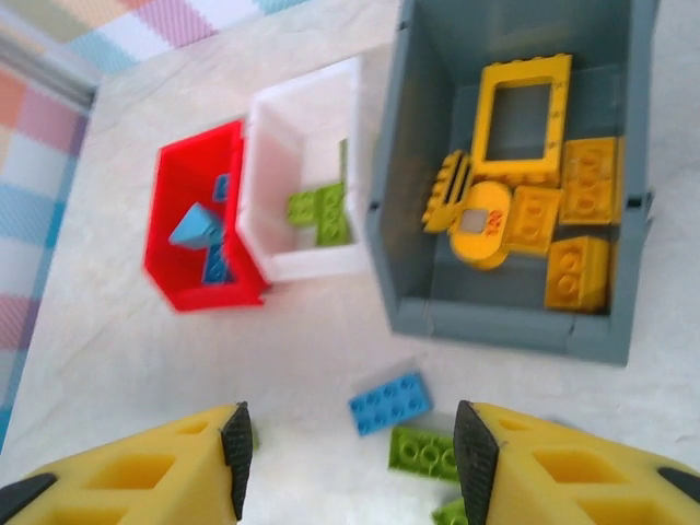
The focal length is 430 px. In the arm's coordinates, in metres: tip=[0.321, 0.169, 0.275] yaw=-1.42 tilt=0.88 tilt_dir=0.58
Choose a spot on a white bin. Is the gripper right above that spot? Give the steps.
White bin: at (328, 258)
Spot straight below the gripper: (512, 411)
Offset right in the image ≈ -0.131 m
Offset up in the image ≈ 0.128 m
Image right, in the arm's axes = (cos(yaw), sin(yaw)) = (cos(-1.42), sin(-1.42)) = (0.150, -0.989)
Image up, in the arm's axes = (-sin(yaw), cos(yaw)) = (0.989, 0.150)
Move = offset right × image right + offset up × image up = -0.131 × (0.150, -0.989) + 0.128 × (0.989, 0.150) = (0.107, 0.149) m
New position = tip + move = (0.321, 0.169) + (0.107, 0.149) = (0.428, 0.318) m
Distance to move = √(0.107² + 0.149²) = 0.183 m
Lined up (within 0.02 m)? 0.183 ≥ 0.02, so no
